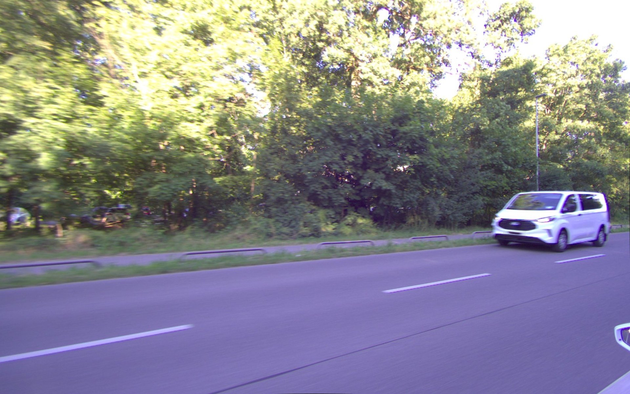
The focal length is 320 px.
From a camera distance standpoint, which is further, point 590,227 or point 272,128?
point 272,128

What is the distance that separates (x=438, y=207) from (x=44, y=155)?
17.8 meters

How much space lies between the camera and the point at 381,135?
15.9 meters

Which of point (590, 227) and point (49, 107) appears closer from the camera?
point (49, 107)

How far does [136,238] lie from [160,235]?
74 centimetres

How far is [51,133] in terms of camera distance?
959 centimetres

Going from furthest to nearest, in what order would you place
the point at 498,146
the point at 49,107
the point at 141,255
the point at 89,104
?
the point at 498,146 → the point at 89,104 → the point at 49,107 → the point at 141,255

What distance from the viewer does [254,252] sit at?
789 centimetres

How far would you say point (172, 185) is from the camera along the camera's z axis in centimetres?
1145

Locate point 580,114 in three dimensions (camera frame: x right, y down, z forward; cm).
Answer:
(2033, -627, 2494)

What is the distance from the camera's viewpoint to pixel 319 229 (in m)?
14.1

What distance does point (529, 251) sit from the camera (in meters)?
9.49

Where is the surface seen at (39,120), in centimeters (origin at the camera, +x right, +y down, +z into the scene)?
(-888, -241, 1031)

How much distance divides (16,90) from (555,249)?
652 inches

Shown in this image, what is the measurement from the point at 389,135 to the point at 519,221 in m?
6.65

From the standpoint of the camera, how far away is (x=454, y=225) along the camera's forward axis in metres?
18.4

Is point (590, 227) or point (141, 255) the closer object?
point (141, 255)

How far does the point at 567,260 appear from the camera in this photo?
8.20 metres

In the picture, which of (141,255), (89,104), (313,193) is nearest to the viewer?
(141,255)

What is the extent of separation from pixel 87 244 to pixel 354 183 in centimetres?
1160

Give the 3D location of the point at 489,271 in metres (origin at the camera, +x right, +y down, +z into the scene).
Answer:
(3.57, 1.44, 6.72)

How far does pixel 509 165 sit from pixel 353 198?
10410 mm

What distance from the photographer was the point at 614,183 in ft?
93.8
